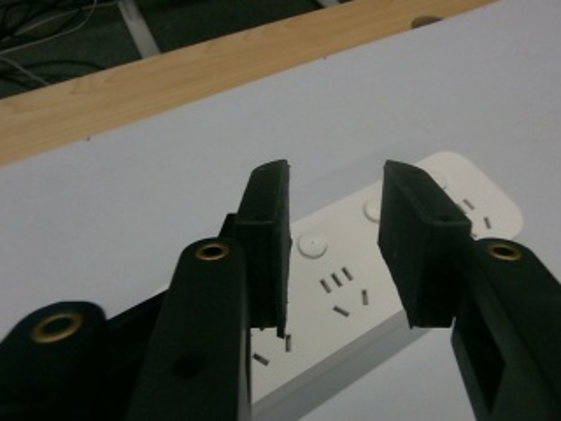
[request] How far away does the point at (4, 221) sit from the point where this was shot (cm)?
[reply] I'd say 24.8 cm.
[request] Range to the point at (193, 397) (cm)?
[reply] Maybe 4.8 cm.
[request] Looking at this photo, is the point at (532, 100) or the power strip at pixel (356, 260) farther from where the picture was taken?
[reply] The point at (532, 100), I'd say.
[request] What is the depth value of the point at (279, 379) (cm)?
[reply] Somewhere near 16.1 cm.
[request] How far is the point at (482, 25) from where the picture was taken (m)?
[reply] Somewhere near 0.368 m.
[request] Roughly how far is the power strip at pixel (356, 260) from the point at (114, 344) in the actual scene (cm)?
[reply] Best guess: 14.2 cm.
